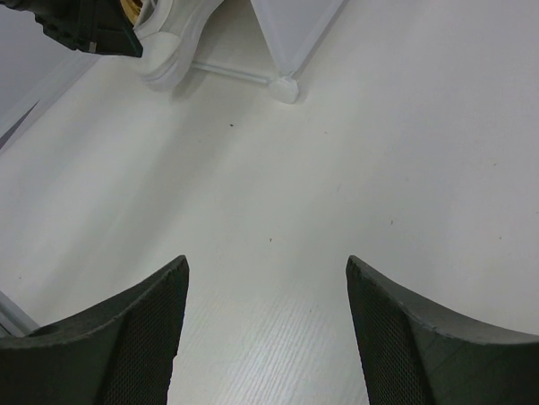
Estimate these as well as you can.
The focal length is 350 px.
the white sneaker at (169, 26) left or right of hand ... Left
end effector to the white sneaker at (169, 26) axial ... 35.7 centimeters
